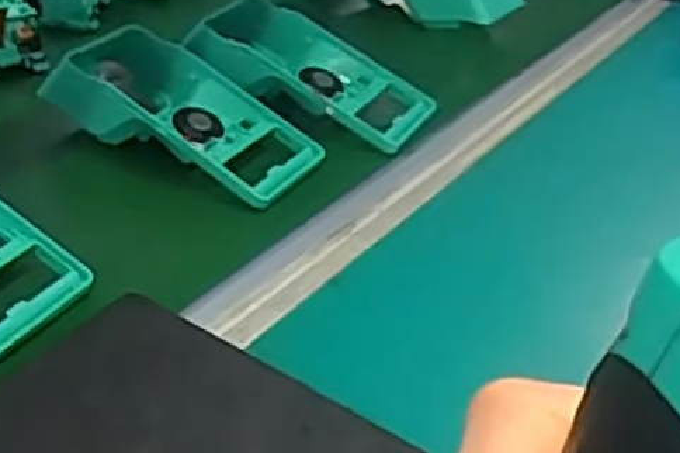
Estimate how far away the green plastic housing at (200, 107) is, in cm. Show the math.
Edge pixels: (64, 55), (307, 176)
Real span ~ 17.9 cm
Span in pixels = sqrt((307 - 64)**2 + (176 - 55)**2) = 271 px
Focal length ~ 970 px
Depth = focal length * real span / span in pixels = 970 * 17.9 / 271 = 64.1 cm
